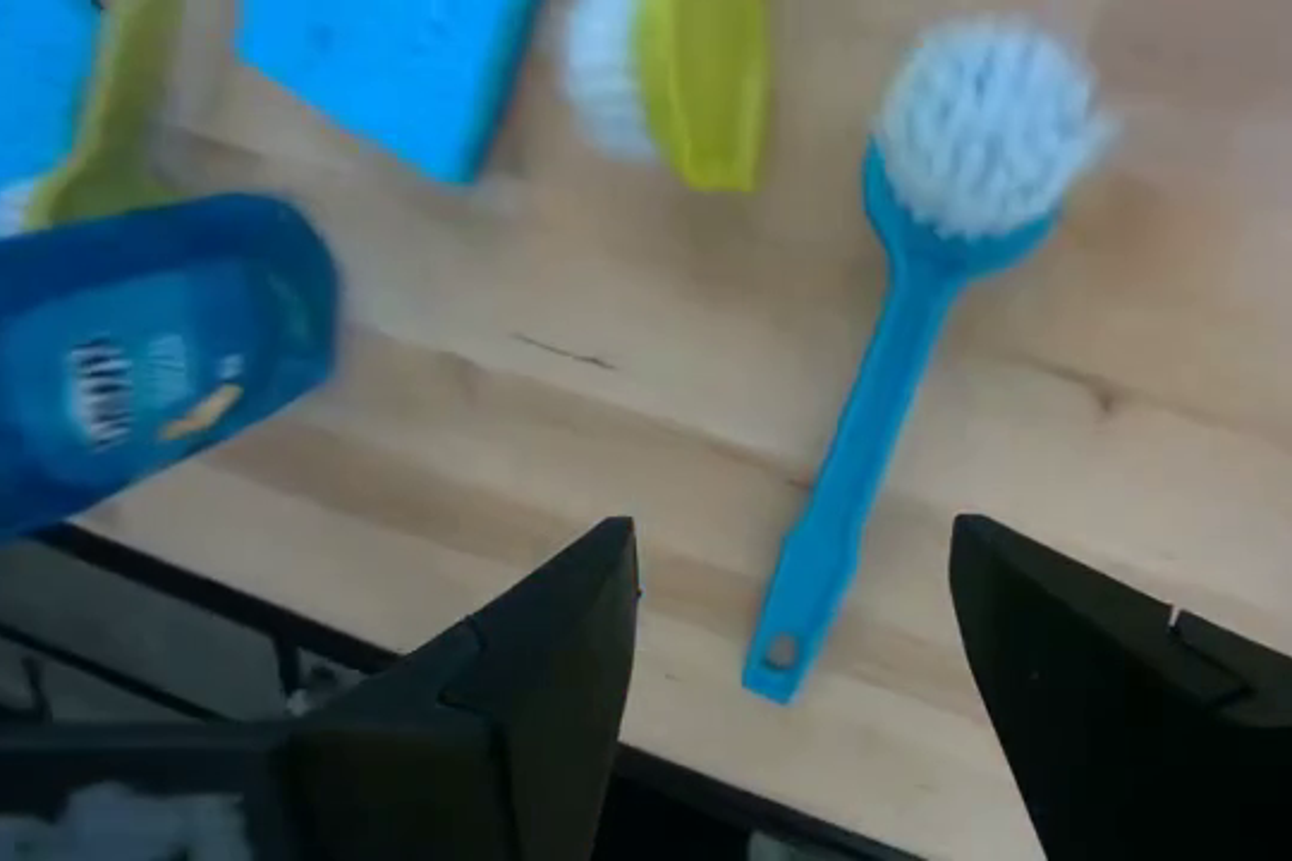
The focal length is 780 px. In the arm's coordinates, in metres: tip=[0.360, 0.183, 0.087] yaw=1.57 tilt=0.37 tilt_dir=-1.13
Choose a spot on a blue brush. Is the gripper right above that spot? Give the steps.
Blue brush: at (898, 359)
Where the gripper would land: (904, 336)
Gap right in the image ~ -0.001 m
Gap up in the image ~ -0.006 m
Image right, in the arm's axes = (cos(yaw), sin(yaw)) = (cos(1.57), sin(1.57)) = (0.001, 1.000)
Image up, in the arm's axes = (-sin(yaw), cos(yaw)) = (-1.000, 0.001)
Move = gap right * image right + gap up * image up = -0.001 * (0.001, 1.000) + (-0.006) * (-1.000, 0.001) = (0.006, -0.001) m
Goal = tip + move = (0.360, 0.183) + (0.006, -0.001) = (0.366, 0.182) m
Distance to move = sqrt(0.006**2 + (-0.001)**2) = 0.006 m
Lined up (within 0.02 m)? 0.006 < 0.02, so yes
